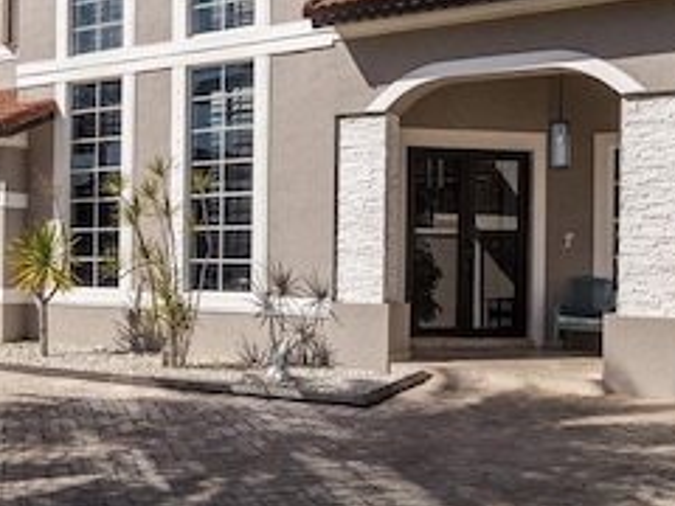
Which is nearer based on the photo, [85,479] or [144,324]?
[85,479]

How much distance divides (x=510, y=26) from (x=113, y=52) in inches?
256

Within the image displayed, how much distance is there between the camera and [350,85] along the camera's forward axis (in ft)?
42.7

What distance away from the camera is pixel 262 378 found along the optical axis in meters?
11.8

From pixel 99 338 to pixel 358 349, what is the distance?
4.62 m

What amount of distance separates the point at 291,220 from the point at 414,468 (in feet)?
20.0

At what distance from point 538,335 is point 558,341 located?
1.08 feet

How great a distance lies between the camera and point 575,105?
52.5 ft

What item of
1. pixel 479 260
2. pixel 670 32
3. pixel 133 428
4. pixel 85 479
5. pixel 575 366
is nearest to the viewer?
pixel 85 479

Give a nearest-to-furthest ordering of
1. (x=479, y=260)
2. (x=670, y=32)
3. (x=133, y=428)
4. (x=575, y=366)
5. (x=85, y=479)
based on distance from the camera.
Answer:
(x=85, y=479), (x=133, y=428), (x=670, y=32), (x=575, y=366), (x=479, y=260)

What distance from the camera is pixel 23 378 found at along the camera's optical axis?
40.1ft

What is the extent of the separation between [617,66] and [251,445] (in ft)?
21.8

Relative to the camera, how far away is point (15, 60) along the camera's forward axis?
1750cm

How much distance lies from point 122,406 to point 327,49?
603 cm

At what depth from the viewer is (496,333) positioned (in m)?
16.3

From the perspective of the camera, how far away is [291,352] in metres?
12.8

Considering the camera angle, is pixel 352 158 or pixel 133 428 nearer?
pixel 133 428

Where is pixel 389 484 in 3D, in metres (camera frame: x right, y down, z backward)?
(0.37, 1.84, -7.23)

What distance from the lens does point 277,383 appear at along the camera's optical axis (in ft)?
36.5

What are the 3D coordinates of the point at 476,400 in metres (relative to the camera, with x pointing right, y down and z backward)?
(1.58, 1.76, -11.06)

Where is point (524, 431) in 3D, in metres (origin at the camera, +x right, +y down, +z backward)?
(1.81, 1.80, -9.42)

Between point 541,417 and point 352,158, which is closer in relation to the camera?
point 541,417

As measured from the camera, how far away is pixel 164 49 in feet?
46.8
